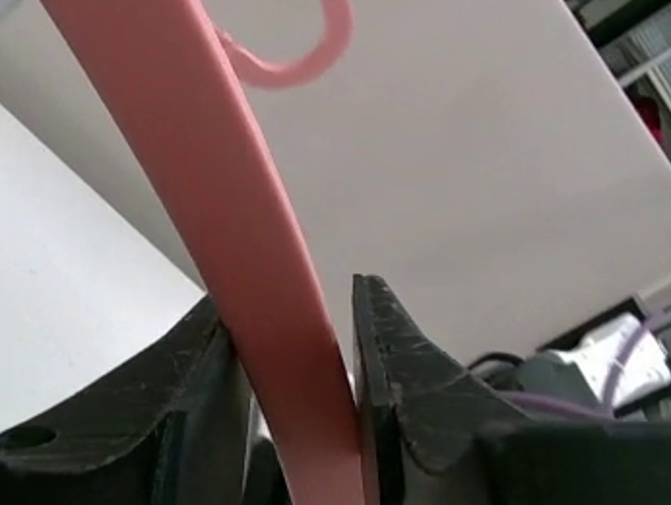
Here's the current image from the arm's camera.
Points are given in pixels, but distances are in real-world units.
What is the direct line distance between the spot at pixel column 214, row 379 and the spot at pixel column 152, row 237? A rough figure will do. 89cm
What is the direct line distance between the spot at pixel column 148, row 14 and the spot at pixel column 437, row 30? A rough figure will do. 79cm
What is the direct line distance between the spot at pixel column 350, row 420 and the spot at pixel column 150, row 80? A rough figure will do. 6cm
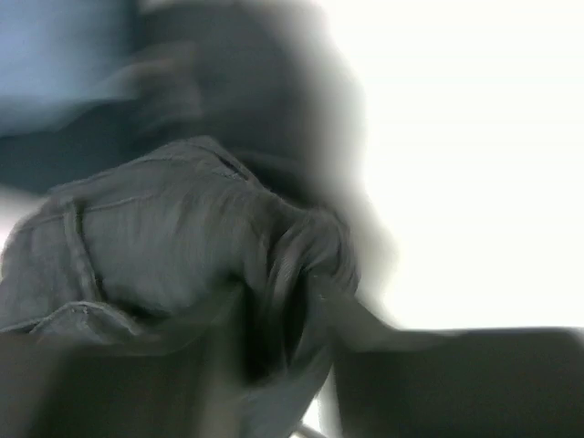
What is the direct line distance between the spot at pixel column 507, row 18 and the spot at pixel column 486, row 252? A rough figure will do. 13cm
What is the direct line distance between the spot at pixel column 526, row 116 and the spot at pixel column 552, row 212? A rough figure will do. 5cm
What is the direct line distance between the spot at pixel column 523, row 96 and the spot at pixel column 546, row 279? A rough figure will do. 10cm
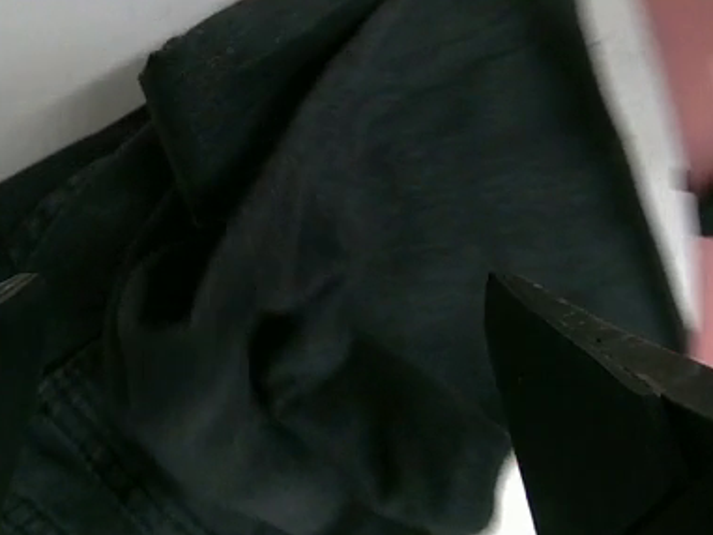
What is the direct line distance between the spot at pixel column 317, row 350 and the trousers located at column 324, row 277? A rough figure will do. 2cm
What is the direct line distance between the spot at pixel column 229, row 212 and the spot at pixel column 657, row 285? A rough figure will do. 16cm
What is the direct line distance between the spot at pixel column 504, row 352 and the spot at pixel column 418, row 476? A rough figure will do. 9cm
